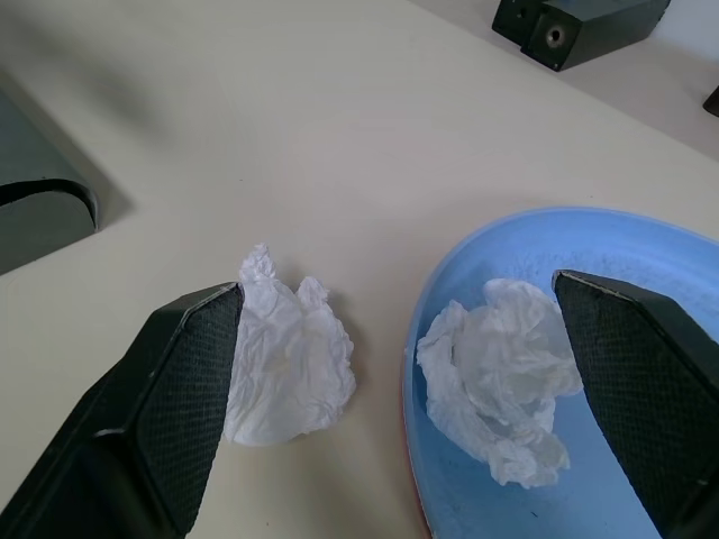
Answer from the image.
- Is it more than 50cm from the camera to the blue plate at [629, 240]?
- no
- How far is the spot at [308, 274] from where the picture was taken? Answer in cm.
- 18.7cm
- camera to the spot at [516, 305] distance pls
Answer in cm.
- 14.5cm
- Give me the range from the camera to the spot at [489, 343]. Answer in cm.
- 13.9cm
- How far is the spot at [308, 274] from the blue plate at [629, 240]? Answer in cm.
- 15.2cm
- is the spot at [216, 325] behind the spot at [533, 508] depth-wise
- no
